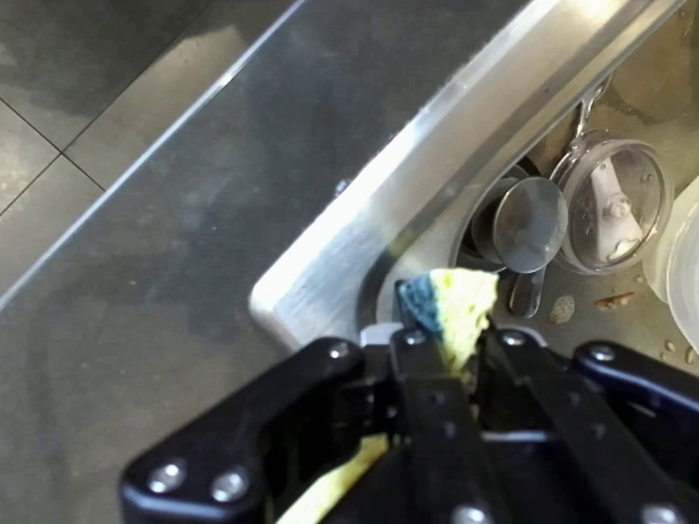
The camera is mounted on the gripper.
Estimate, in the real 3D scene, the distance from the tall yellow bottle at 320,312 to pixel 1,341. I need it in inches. not in this picture
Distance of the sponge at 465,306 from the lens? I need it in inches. 5.7
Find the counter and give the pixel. 179,291
